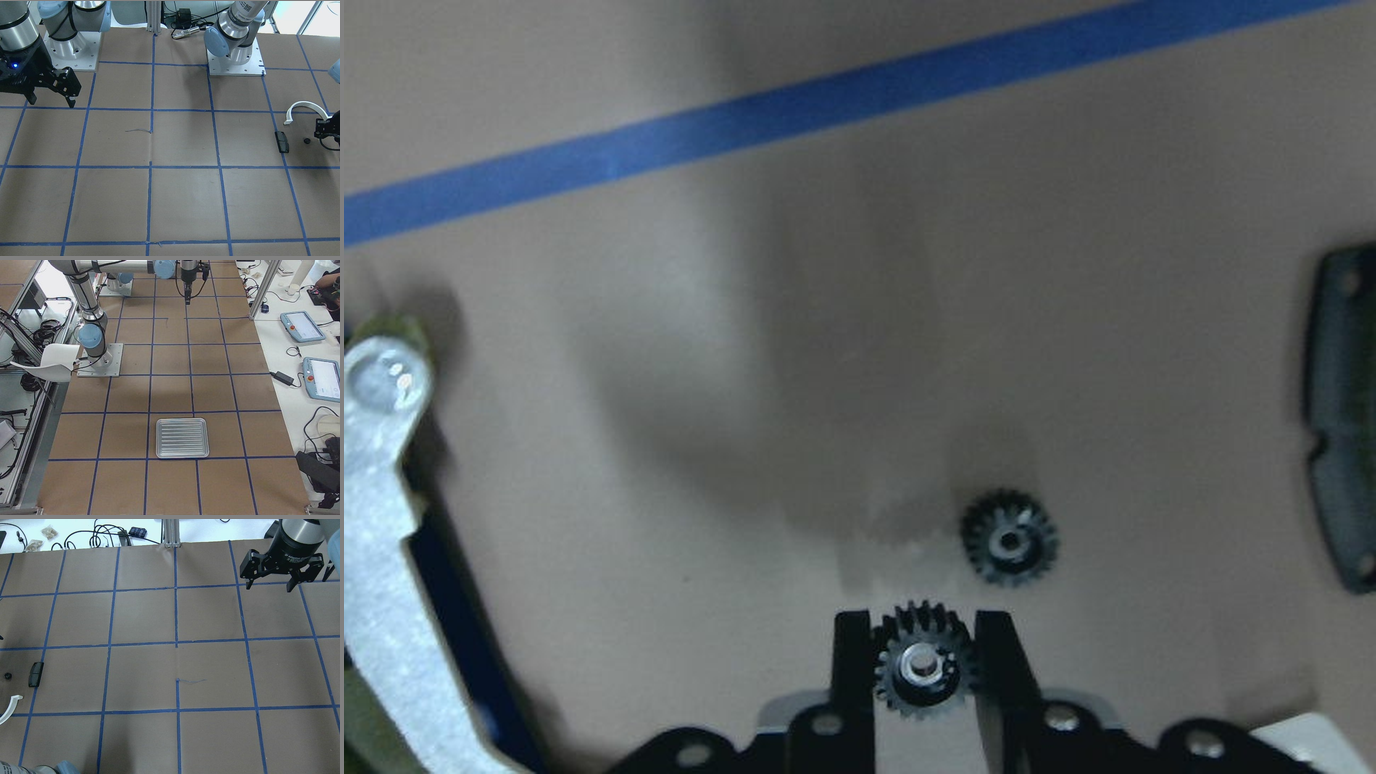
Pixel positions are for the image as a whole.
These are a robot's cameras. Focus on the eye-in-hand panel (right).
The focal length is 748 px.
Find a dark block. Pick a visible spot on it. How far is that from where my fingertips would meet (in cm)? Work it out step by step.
Where the fingertips would meet: pixel (922, 658), depth: about 16.0 cm
Dark block: pixel (1344, 437), depth: about 17.5 cm
Forward = object depth - fingertip depth = 17.5 - 16.0 = 1.5 cm
Right of the fingertips: about 10.1 cm
Down from the fingertips: about -4.6 cm
Total distance = sqrt(forward^2 + right^2 + down^2) = sqrt(1.5^2 + 10.1^2 + (-4.6)^2) = 11.2 cm
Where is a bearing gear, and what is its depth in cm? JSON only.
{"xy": [928, 671], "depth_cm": 15.4}
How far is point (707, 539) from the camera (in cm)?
17.6
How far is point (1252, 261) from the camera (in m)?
0.166
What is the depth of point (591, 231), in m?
0.155
